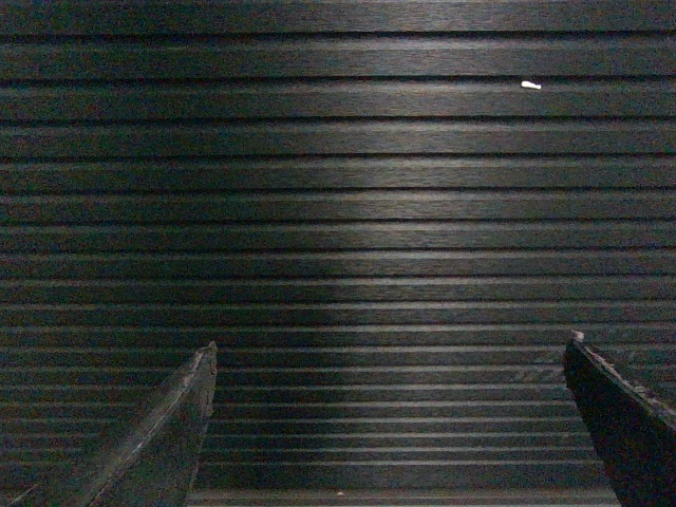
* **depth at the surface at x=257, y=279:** 30.8 centimetres
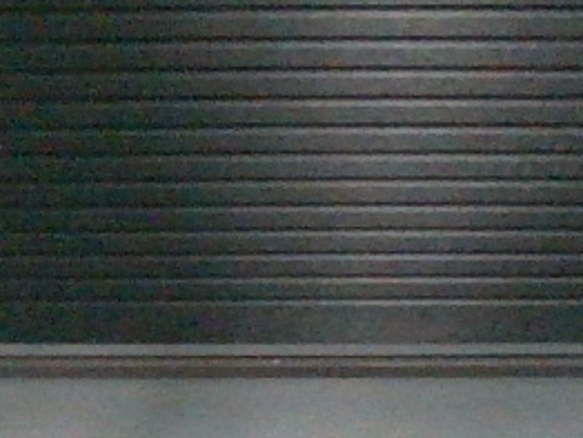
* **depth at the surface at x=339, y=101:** 68.2 centimetres
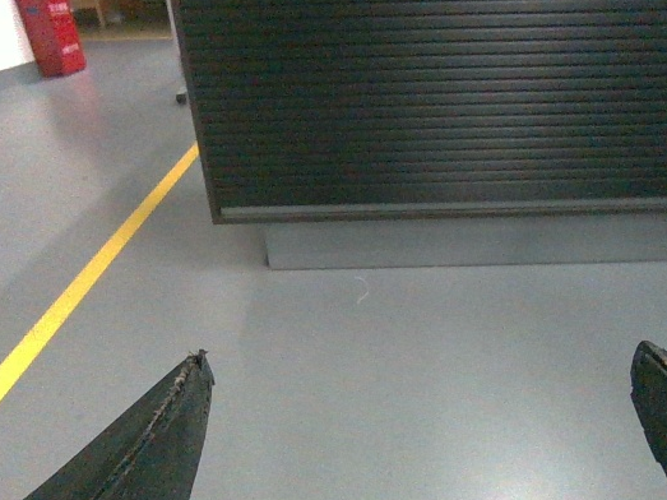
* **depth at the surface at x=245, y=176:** 103.8 centimetres
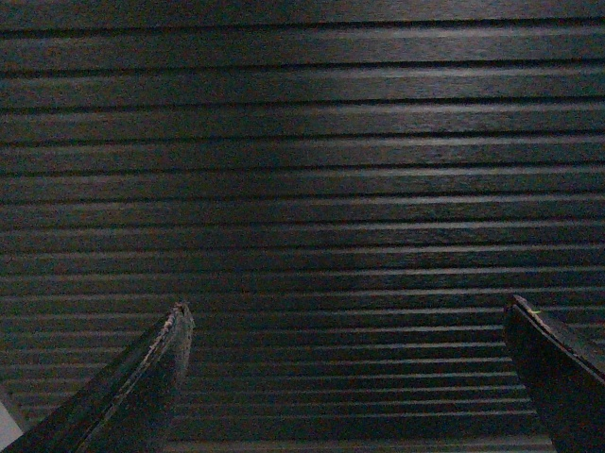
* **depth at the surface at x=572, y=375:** 7.5 centimetres
